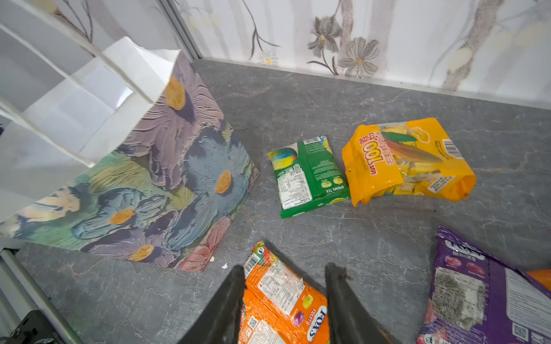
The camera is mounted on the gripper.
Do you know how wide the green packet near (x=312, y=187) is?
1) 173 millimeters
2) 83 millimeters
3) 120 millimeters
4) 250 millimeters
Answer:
3
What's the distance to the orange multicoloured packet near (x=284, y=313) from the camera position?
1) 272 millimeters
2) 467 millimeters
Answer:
1
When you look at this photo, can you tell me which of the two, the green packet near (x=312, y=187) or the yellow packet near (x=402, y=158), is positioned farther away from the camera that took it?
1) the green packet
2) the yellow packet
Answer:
1
